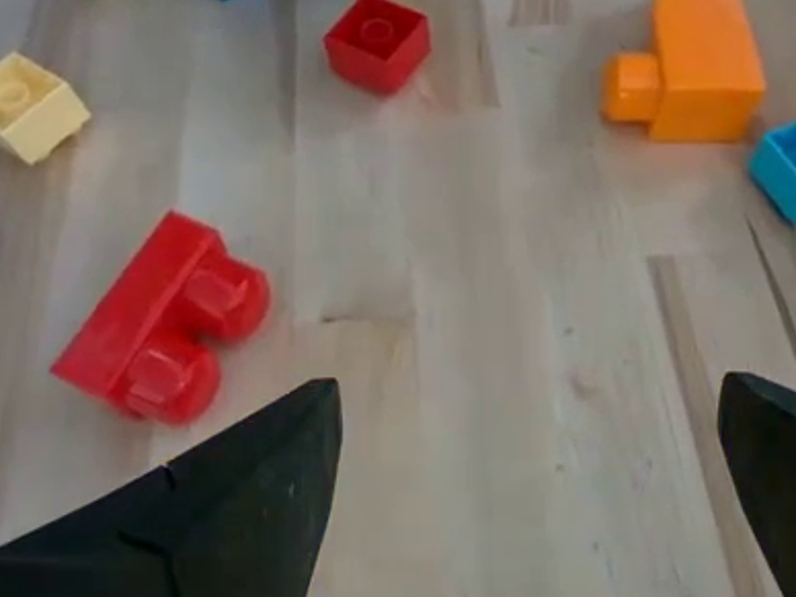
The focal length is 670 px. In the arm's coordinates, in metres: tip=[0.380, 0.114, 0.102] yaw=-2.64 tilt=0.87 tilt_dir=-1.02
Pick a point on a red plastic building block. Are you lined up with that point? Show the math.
Red plastic building block: at (187, 294)
Spot straight below the gripper: (538, 534)
Gap right in the picture ≈ -0.111 m
Gap up in the picture ≈ 0.069 m
Picture right, in the arm's axes = (cos(yaw), sin(yaw)) = (cos(-2.64), sin(-2.64)) = (-0.877, -0.481)
Picture up, in the arm's axes = (-sin(yaw), cos(yaw)) = (0.481, -0.877)
Move = gap right × picture right + gap up × picture up = -0.111 × (-0.877, -0.481) + 0.069 × (0.481, -0.877) = (0.131, -0.007) m
Goal = tip + move = (0.380, 0.114) + (0.131, -0.007) = (0.511, 0.107) m
Length of the move = √(0.131² + (-0.007)²) = 0.131 m
Lined up (within 0.02 m)? 0.131 ≥ 0.02, so no
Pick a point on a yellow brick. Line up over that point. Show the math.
Yellow brick: at (19, 101)
Spot straight below the gripper: (538, 534)
Gap right in the picture ≈ -0.196 m
Gap up in the picture ≈ 0.155 m
Picture right, in the arm's axes = (cos(yaw), sin(yaw)) = (cos(-2.64), sin(-2.64)) = (-0.877, -0.481)
Picture up, in the arm's axes = (-sin(yaw), cos(yaw)) = (0.481, -0.877)
Move = gap right × picture right + gap up × picture up = -0.196 × (-0.877, -0.481) + 0.155 × (0.481, -0.877) = (0.246, -0.042) m
Goal = tip + move = (0.380, 0.114) + (0.246, -0.042) = (0.626, 0.072) m
Length of the move = √(0.246² + (-0.042)²) = 0.250 m
Lined up before moving (within 0.02 m)? 0.250 ≥ 0.02, so no
